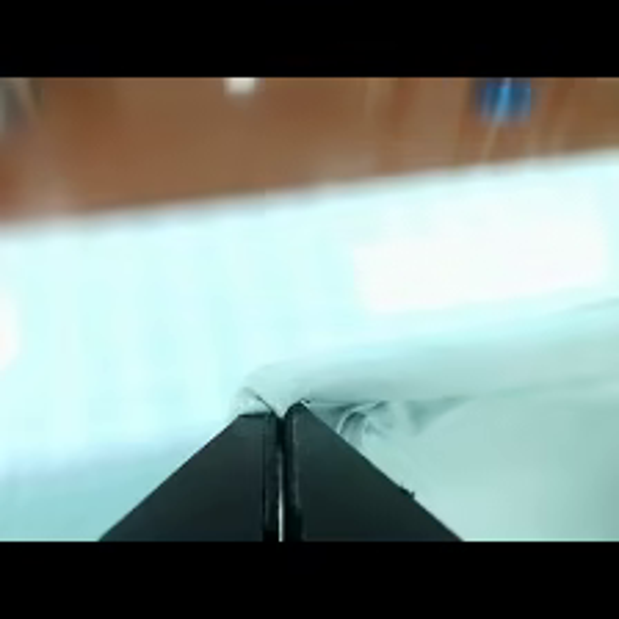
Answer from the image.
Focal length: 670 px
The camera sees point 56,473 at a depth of 26.2 in.
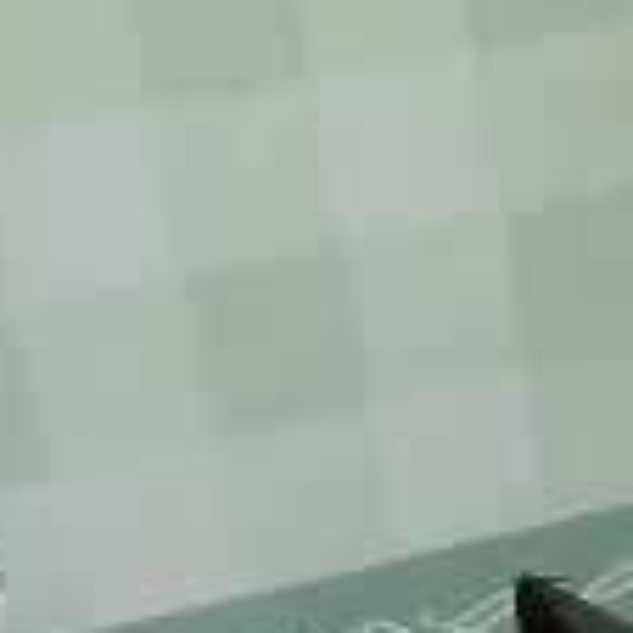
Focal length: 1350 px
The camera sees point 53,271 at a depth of 12.1 in.
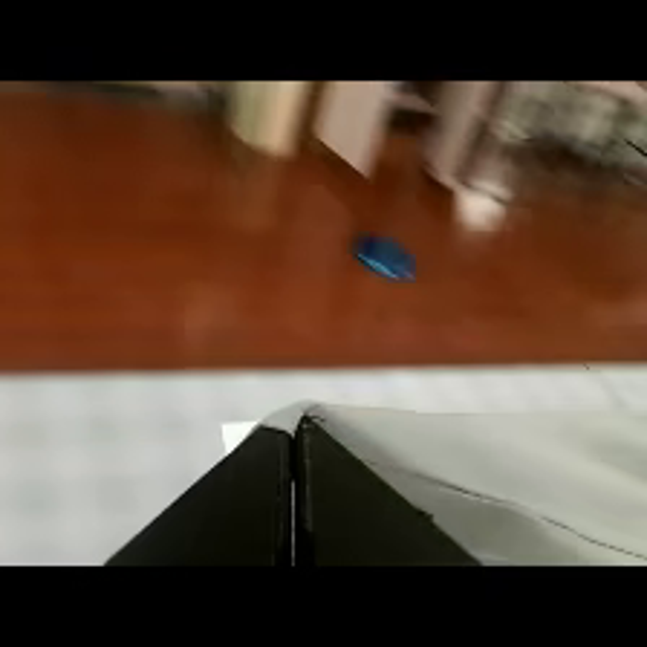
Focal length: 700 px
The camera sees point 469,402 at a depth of 38.3 in.
